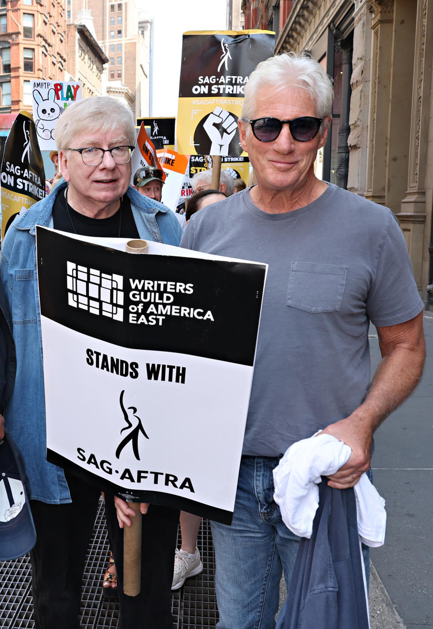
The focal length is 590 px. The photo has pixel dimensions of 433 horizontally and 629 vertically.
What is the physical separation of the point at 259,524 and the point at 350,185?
1180cm

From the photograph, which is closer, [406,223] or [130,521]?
[130,521]

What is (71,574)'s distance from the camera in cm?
220

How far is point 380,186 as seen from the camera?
11258 millimetres

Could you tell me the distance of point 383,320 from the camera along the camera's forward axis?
165 cm

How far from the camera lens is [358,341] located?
1.66 m

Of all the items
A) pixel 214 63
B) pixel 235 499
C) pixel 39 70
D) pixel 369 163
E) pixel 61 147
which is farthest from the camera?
pixel 39 70

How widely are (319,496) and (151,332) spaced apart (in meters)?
0.62

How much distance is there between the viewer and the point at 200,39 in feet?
16.6

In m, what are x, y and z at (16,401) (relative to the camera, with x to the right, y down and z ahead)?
(-0.72, 0.31, 2.10)

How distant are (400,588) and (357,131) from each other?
10.8 meters

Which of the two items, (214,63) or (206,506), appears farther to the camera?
(214,63)

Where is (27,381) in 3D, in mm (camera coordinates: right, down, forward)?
(-669, 237, 2076)

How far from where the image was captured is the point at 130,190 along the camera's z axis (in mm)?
2252

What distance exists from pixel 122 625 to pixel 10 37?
6245 cm

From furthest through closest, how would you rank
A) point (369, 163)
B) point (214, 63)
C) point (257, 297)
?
point (369, 163) > point (214, 63) > point (257, 297)

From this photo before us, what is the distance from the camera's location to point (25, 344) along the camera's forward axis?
2051 millimetres

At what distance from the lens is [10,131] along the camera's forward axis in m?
3.96

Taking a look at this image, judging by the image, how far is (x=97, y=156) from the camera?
2.05 m

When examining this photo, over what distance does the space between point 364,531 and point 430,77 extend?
8.98 m

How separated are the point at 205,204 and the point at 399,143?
26.9 feet

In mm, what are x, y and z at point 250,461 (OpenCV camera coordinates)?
(101, 436, 1739)

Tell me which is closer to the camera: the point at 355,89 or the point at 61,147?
the point at 61,147
